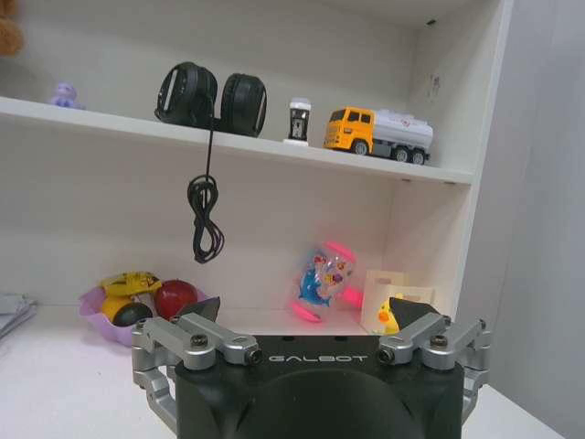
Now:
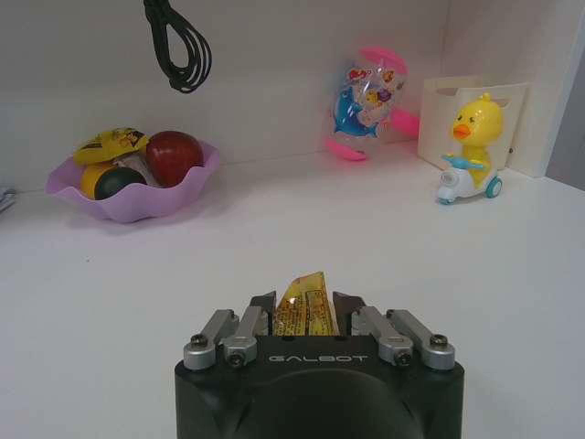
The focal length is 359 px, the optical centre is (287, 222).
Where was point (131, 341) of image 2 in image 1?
out of view
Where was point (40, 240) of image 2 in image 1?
[60, 350]
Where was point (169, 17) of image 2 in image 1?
[206, 225]
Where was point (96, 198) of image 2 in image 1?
[115, 324]
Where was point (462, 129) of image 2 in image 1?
[383, 315]
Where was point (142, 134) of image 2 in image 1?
[157, 279]
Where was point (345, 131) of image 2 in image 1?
[306, 298]
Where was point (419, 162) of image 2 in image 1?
[360, 330]
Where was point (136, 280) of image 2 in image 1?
[136, 393]
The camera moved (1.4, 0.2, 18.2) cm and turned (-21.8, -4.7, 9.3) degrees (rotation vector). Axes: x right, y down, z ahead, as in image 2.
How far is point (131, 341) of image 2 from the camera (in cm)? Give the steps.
Same point in image 1: out of view, so can't triangulate
Depth ≈ 26.9 cm
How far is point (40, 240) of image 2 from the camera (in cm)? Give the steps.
Same point in image 1: (60, 350)
Lens distortion: small
With the camera's turn undone = (60, 350) rotated by (21.8, 4.7, -9.3) degrees = (124, 235)
Disparity in x = 124 - 40 = 84 px
Pixels from centre = 124 - 287 = -163 px
Depth = (focal length * move right - pixels from centre * move ahead) / disparity = (359 * 1.4 - (-163) * 18.2) / 84 = (502.6 - (-2966.6)) / 84 = 3469.2 / 84 = 41.3 cm
